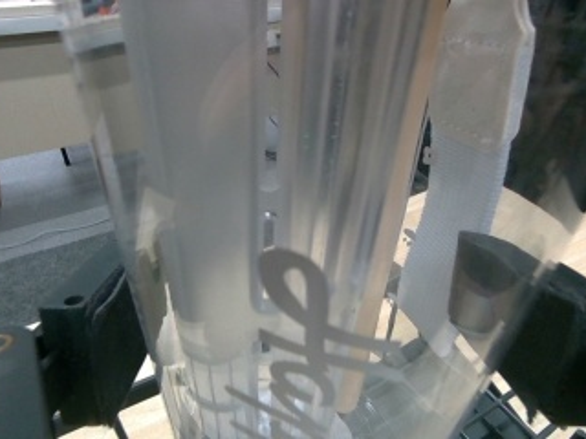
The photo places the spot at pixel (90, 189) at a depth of 1.7 m.
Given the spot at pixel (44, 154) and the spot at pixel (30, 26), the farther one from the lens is the spot at pixel (44, 154).
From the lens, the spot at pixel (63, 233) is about 1.4 m away.
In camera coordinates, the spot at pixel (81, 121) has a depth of 1.3 m.
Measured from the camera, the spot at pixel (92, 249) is 1.3 m away.
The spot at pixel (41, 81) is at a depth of 1.2 m.
